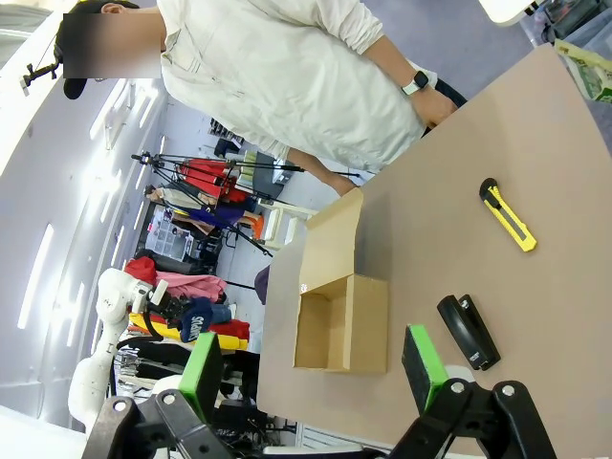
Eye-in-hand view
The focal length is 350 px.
the spot at pixel (74, 218) depth: 12.3 feet
the spot at pixel (150, 279) camera range: 7.0 feet
measured depth of the spot at pixel (201, 24): 1.9 feet
lens-to-spot at pixel (273, 187) distance: 13.1 feet
range the spot at pixel (150, 279) to the spot at pixel (50, 385): 10.6 feet
